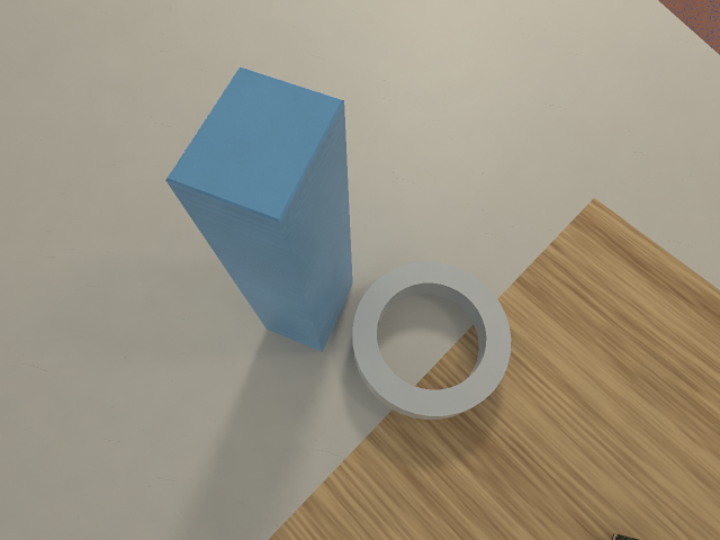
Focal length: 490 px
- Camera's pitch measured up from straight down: 22°
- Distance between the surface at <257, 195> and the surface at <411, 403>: 0.199 m
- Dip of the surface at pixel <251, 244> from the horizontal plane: 90°
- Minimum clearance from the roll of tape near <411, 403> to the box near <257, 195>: 0.014 m
